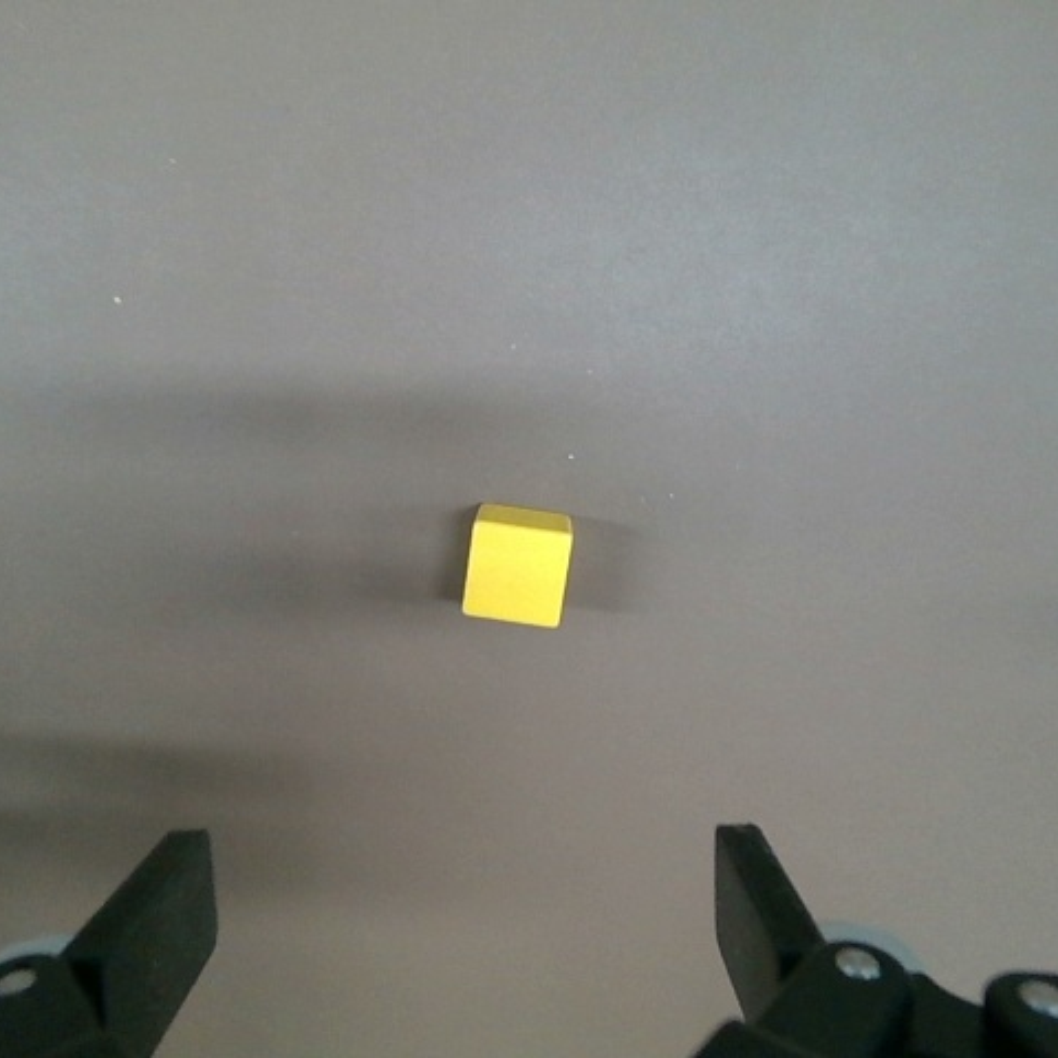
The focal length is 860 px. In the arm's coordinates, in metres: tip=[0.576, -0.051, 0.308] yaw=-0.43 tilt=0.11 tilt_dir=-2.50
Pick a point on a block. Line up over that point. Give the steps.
Block: at (516, 565)
Going straight down, the gripper lands at: (522, 540)
Gap right in the picture ≈ -0.003 m
Gap up in the picture ≈ -0.013 m
Picture right, in the arm's axes = (cos(yaw), sin(yaw)) = (cos(-0.43), sin(-0.43)) = (0.909, -0.417)
Picture up, in the arm's axes = (-sin(yaw), cos(yaw)) = (0.417, 0.909)
Move = gap right · picture right + gap up · picture up = -0.003 · (0.909, -0.417) + (-0.013) · (0.417, 0.909) = (-0.008, -0.011) m
Goal = tip + move = (0.576, -0.051) + (-0.008, -0.011) = (0.568, -0.062) m
Distance to move = √((-0.008)² + (-0.011)²) = 0.014 m
Lined up before moving (within 0.02 m)? 0.014 < 0.02, so yes
